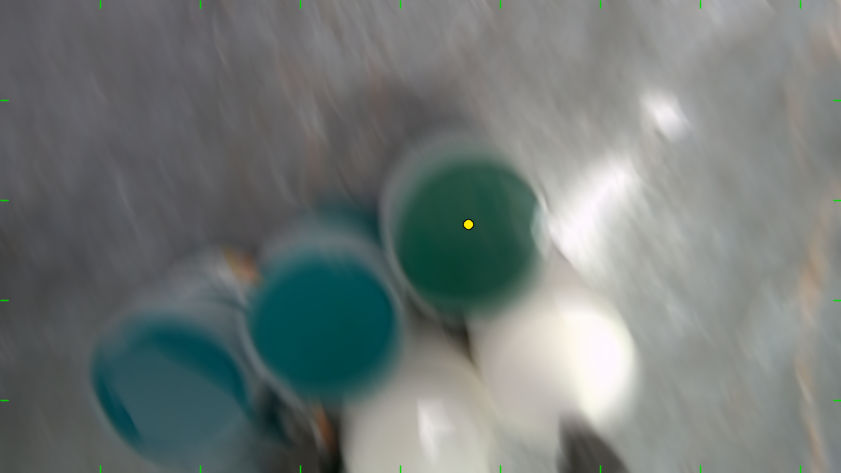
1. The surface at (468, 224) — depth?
In this image, the depth of the surface at (468, 224) is roughly 8.2 centimeters.
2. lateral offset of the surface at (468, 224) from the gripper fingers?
The TCP must translate sideways to align with the surface at (468, 224), by 0.7 centimeters to the right.
